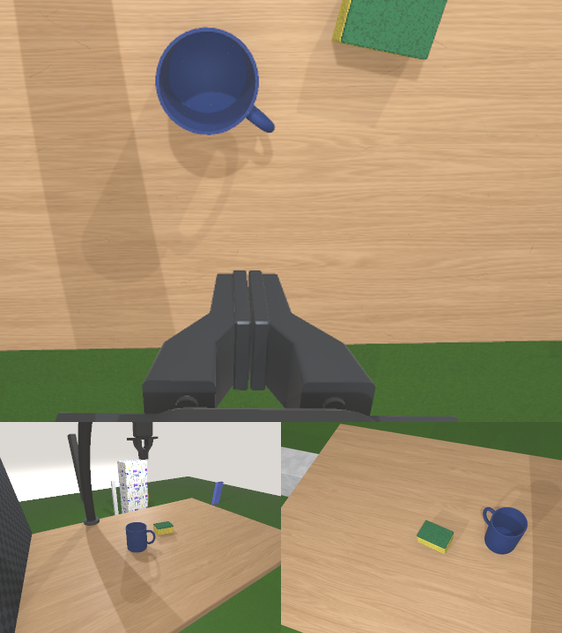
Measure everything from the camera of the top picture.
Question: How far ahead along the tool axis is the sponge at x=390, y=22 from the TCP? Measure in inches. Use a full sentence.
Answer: The remaining forward travel before the fingers are even with the sponge at x=390, y=22 is 12.9 in.

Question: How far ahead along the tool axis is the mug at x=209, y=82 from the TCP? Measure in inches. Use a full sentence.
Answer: The remaining forward travel before the fingers are even with the mug at x=209, y=82 is 14.0 in.

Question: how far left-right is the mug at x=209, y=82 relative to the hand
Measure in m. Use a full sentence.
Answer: The side offset from the fingertips to the mug at x=209, y=82 works out to 0.022 m left.

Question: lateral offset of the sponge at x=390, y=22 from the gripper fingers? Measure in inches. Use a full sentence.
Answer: Lining my fingers up with the sponge at x=390, y=22 takes a sideways move of 5.9 in right.

